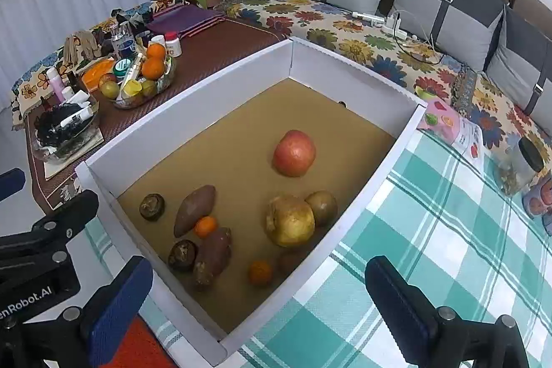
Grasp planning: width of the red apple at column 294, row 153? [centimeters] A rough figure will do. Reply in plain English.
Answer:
The red apple at column 294, row 153 measures 6 centimeters across.
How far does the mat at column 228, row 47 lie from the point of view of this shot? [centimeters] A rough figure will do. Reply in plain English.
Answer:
Looking through the camera, the mat at column 228, row 47 is about 82 centimeters away.
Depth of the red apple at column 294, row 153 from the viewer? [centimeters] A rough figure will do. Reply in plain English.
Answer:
The camera is separated from the red apple at column 294, row 153 by 37 centimeters.
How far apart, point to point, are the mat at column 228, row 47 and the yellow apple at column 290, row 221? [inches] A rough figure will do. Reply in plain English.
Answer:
As the crow flies, the mat at column 228, row 47 to the yellow apple at column 290, row 221 is 30 inches.
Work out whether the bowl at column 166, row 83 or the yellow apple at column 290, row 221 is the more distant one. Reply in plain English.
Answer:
Between the bowl at column 166, row 83 and the yellow apple at column 290, row 221, the more distant from the lens is the bowl.
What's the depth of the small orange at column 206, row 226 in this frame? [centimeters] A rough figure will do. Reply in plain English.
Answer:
Relative to the camera, the small orange at column 206, row 226 sits at a depth of 34 centimeters.
